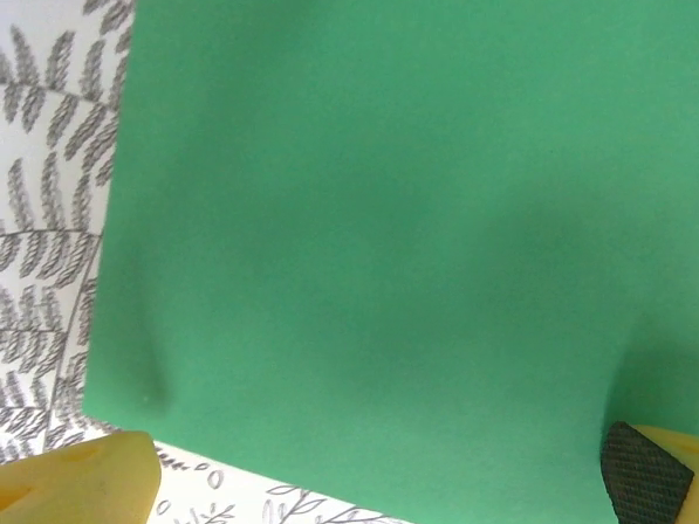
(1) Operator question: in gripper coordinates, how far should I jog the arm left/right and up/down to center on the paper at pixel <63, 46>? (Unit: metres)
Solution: left: 0.061 m, up: 0.075 m
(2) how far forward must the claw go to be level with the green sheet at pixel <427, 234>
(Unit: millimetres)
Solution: 13 mm
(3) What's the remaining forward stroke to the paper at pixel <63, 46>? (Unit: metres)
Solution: 0.027 m
